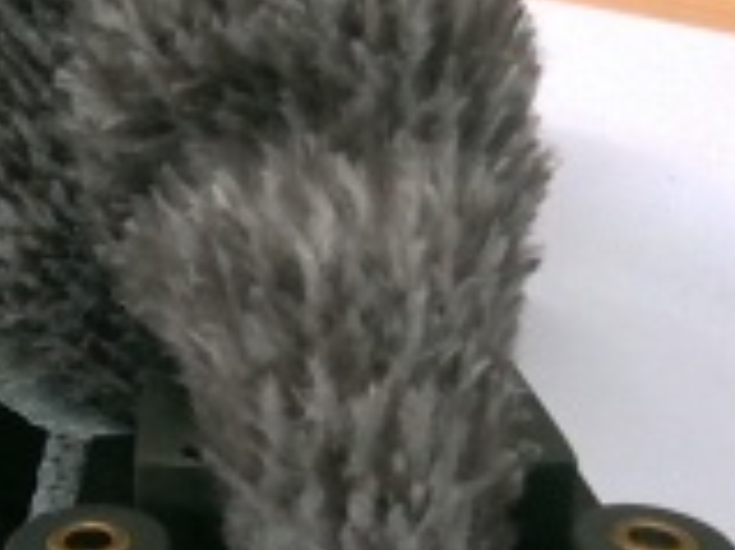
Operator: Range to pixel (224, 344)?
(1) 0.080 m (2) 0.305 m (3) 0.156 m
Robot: (1)
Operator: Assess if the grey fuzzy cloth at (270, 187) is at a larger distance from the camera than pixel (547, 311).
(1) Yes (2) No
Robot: (2)
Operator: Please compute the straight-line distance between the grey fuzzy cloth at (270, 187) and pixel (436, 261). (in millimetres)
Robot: 15 mm
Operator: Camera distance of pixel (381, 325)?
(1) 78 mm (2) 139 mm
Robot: (1)
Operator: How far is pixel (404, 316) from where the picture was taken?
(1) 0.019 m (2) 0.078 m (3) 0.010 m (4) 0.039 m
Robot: (2)
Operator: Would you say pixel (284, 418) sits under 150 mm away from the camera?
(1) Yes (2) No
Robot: (1)
